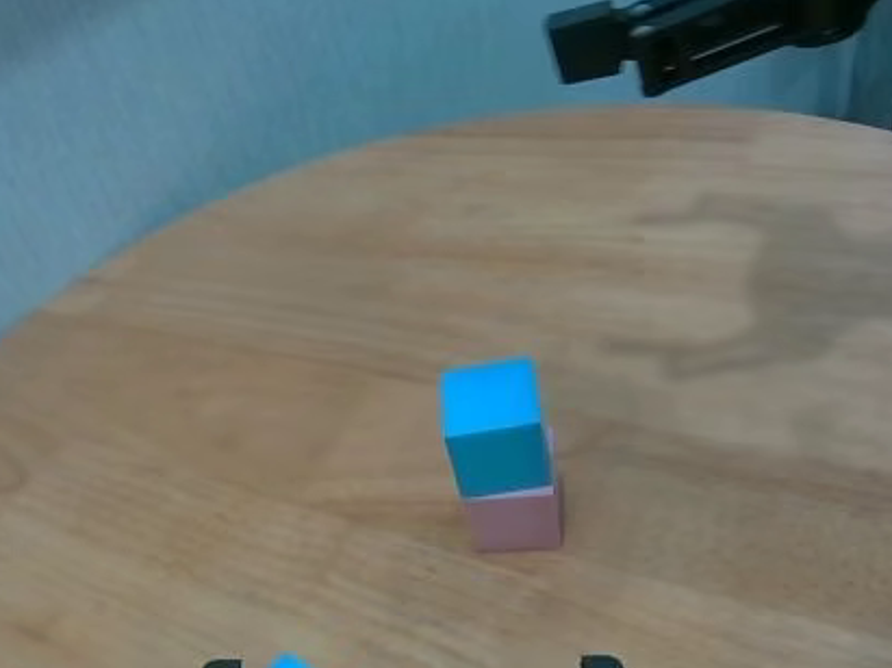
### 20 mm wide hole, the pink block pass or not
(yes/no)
no

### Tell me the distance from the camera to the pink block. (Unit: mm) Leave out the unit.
282

